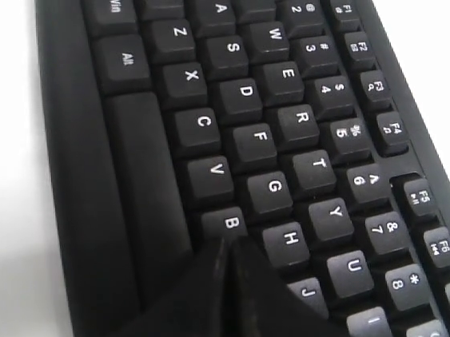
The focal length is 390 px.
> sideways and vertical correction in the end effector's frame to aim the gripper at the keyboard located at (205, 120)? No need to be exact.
left by 1 cm, up by 4 cm
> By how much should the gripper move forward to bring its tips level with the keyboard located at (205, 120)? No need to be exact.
4 cm
